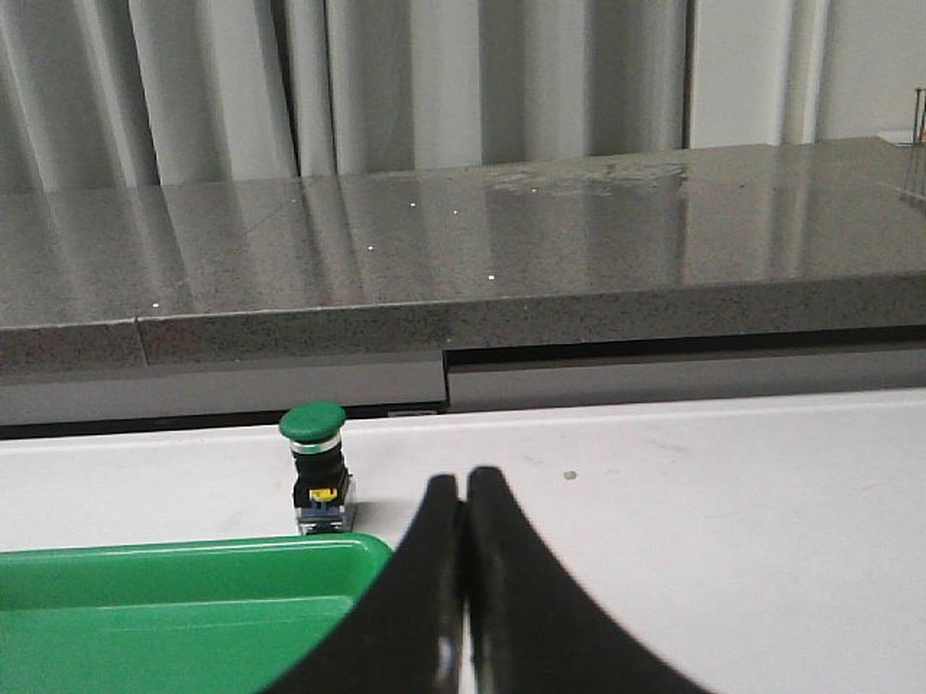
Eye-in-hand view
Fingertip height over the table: 0.202 metres
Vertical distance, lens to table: 0.276 metres
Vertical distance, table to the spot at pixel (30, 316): 0.098 metres
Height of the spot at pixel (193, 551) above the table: 0.028 metres
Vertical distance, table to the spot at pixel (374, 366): 0.043 metres
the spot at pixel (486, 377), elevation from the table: 0.027 metres
